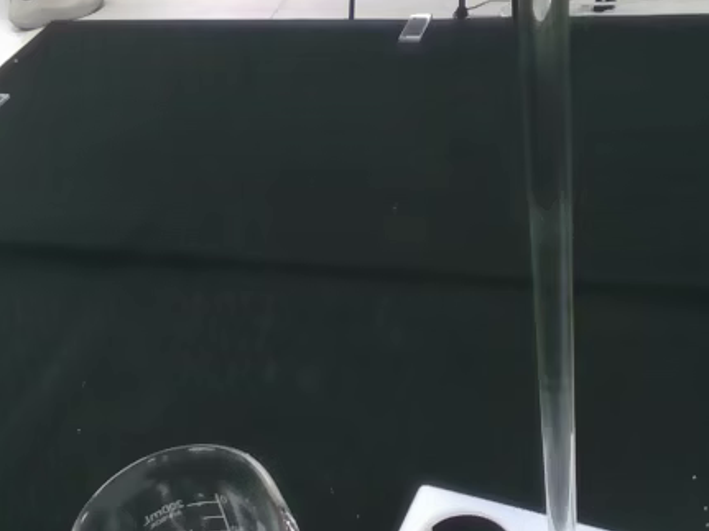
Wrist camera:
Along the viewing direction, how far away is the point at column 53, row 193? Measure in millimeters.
690 mm
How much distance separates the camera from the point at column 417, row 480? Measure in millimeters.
450 mm
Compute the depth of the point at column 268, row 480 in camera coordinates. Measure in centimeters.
33.0 cm
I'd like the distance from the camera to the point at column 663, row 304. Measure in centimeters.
52.1 cm
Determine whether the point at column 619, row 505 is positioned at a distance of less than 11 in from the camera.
Nope
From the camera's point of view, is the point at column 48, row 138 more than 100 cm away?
Nope
